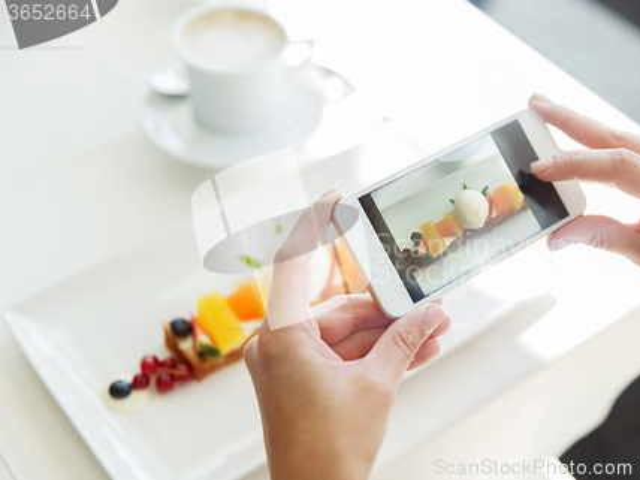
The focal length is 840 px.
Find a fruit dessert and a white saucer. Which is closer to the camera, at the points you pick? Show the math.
Fruit dessert: at (226, 328), depth ≈ 49.9 cm
White saucer: at (223, 144), depth ≈ 57.5 cm
Comparison: 49.9 < 57.5
Answer: fruit dessert
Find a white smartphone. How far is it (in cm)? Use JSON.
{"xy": [455, 213], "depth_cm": 48.1}
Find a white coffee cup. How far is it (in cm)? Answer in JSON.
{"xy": [232, 63], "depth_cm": 56.6}
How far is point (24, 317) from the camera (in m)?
0.482
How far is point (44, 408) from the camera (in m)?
0.467
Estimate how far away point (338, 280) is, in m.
0.517
